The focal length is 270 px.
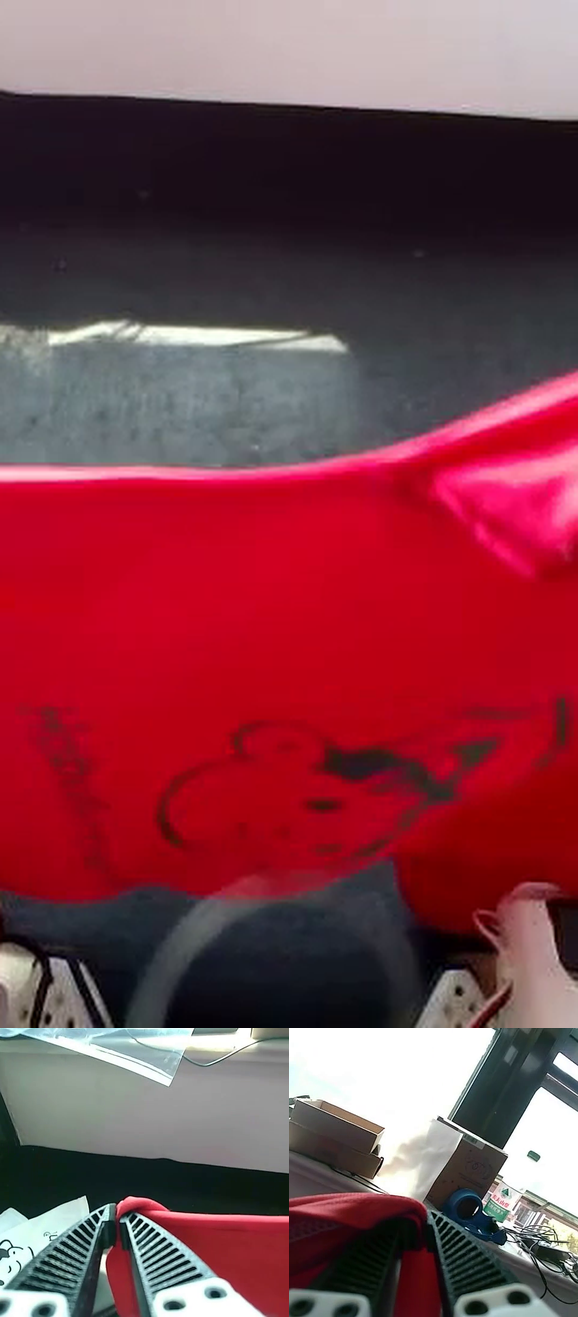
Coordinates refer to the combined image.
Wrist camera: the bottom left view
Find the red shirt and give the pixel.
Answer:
(240, 1256)

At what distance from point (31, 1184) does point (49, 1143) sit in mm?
156

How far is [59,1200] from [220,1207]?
32.7 centimetres

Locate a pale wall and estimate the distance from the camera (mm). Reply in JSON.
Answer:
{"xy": [163, 1119], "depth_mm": 596}

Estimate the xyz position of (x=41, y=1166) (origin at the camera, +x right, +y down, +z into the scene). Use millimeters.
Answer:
(-249, -15, 654)

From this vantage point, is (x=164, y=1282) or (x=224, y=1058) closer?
(x=164, y=1282)

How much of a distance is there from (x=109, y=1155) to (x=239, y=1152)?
307 millimetres

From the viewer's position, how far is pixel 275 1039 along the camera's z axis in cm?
48.8

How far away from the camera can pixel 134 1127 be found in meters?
0.62

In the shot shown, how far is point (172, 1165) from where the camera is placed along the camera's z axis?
0.65 metres

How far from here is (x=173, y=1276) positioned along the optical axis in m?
0.09

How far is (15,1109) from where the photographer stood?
2.213 ft

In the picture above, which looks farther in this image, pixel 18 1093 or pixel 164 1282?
pixel 18 1093

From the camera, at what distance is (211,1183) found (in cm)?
60.0

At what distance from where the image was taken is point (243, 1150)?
0.60 metres

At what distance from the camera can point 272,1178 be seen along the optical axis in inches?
24.00

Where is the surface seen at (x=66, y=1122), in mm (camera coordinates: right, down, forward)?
(-190, -123, 662)

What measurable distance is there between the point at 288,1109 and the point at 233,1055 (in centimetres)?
14.7

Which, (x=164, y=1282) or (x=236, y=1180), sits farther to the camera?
(x=236, y=1180)
